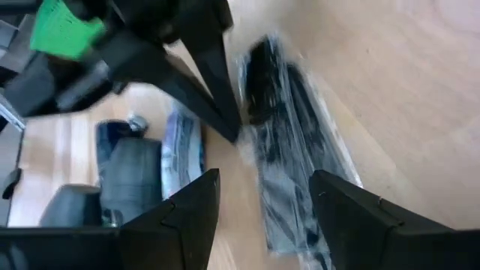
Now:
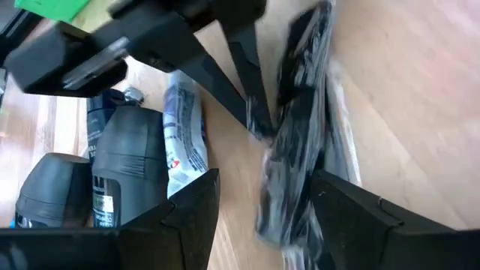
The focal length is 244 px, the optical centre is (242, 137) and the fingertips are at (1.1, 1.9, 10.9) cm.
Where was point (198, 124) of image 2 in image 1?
[196, 152]
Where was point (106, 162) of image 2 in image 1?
[112, 193]
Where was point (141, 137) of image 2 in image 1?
[141, 167]
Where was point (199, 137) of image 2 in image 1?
[196, 165]
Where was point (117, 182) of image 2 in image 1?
[121, 213]
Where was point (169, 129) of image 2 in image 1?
[166, 158]
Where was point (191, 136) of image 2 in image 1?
[188, 165]
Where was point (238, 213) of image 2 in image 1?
[240, 237]
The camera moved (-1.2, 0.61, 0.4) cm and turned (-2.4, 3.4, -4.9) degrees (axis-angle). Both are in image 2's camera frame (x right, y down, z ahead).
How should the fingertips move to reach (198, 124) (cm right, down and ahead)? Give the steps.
Match in image 1: (196, 152)
Lens distortion: small
With the camera's turn undone = (196, 152) rotated by (2.4, -3.4, 4.9) degrees = (180, 137)
Disparity in x = 180 - 198 = -18 px
Pixels from centre = 180 - 242 = -62 px
Depth = (focal length × move right - pixels from centre × move ahead) / disparity = (244 × (-1.2) - (-62) × 0.4) / (-18) = (-292.8 - (-24.8)) / (-18) = -268 / (-18) = 14.9 cm
Right of the camera = (x - centre x) × depth / focal length = (198 - 242) × 14.9 / 244 = -2.7 cm
Down from the camera = (y - centre y) × depth / focal length = (124 - 137) × 14.9 / 244 = -0.8 cm
Offset = (right, down, depth) - fingertips = (-2.7, -0.8, 14.9) - (1.1, 1.9, 10.9) = (-3.8, -2.7, 4.0) cm
Is that point where the fingertips would close? no
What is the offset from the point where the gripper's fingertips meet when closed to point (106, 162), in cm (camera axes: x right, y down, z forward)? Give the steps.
Match in image 1: (112, 193)
Lens distortion: small
With the camera's turn undone = (112, 193) rotated by (2.4, -3.4, 4.9) degrees = (90, 172)
Disparity in x = 90 - 106 = -16 px
Pixels from centre = 90 - 242 = -152 px
Depth = (focal length × move right - pixels from centre × move ahead) / disparity = (244 × (-1.2) - (-152) × 0.4) / (-16) = (-292.8 - (-60.8)) / (-16) = -232 / (-16) = 14.5 cm
Right of the camera = (x - centre x) × depth / focal length = (106 - 242) × 14.5 / 244 = -8.1 cm
Down from the camera = (y - centre y) × depth / focal length = (162 - 137) × 14.5 / 244 = 1.5 cm
Offset = (right, down, depth) - fingertips = (-8.1, 1.5, 14.5) - (1.1, 1.9, 10.9) = (-9.2, -0.4, 3.6) cm
Is that point where the fingertips would close? no
